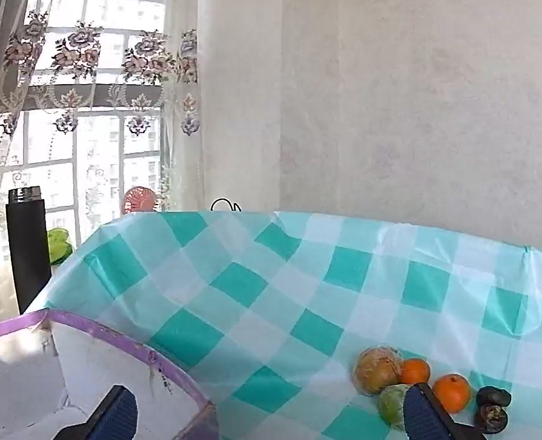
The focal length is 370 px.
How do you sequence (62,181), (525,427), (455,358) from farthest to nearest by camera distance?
(62,181)
(455,358)
(525,427)

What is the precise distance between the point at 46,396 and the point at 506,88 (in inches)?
39.80

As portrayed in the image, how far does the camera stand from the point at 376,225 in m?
0.51

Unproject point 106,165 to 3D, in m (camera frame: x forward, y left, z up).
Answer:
(1.272, 0.594, 0.219)

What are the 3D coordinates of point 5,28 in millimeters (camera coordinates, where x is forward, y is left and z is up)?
(718, 695, 561)

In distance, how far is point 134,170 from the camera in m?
1.36

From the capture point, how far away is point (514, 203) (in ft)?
2.38

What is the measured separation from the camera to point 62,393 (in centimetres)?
32.5

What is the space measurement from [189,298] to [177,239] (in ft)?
0.24

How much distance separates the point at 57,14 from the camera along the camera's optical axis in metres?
0.85

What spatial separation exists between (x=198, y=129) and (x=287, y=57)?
389mm

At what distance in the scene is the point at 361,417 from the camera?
33.3cm

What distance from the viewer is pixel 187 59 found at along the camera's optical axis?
111.0 cm

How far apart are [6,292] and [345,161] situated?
37.17 inches

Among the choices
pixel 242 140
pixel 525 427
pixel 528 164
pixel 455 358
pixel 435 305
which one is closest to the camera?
pixel 525 427

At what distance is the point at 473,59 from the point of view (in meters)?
0.76

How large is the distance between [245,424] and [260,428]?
0.02m

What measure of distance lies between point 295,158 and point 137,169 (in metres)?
0.69

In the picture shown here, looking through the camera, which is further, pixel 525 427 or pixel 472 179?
pixel 472 179

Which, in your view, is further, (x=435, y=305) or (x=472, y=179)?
(x=472, y=179)

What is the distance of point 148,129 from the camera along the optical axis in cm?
114.7

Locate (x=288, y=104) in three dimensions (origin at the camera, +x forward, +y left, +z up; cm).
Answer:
(93.8, -4.4, 30.2)

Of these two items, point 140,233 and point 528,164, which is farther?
point 528,164
